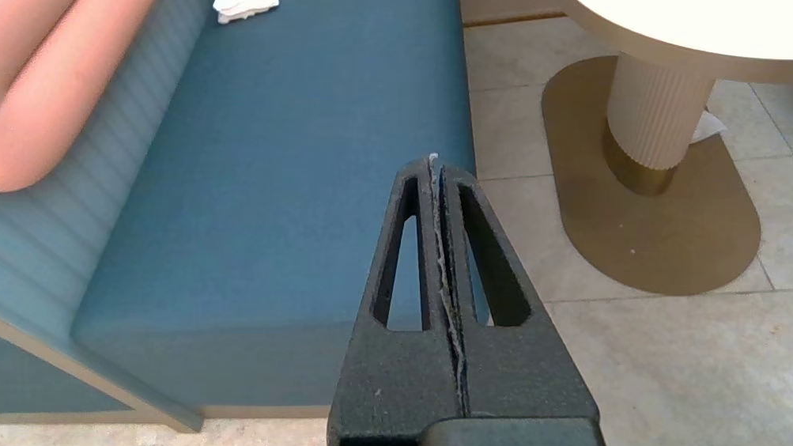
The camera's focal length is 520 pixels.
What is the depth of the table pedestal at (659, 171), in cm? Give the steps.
Real size ≈ 40.3 cm
Edge pixels: (560, 204), (726, 149)
Size in the image = sqrt((726 - 560)^2 + (204 - 149)^2) = 175 px
Distance from the camera = focal length * real size / size in the image = 520 * 40.3 / 175 = 119.7 cm
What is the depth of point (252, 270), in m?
0.680
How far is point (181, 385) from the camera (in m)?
0.855
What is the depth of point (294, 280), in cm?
66.1
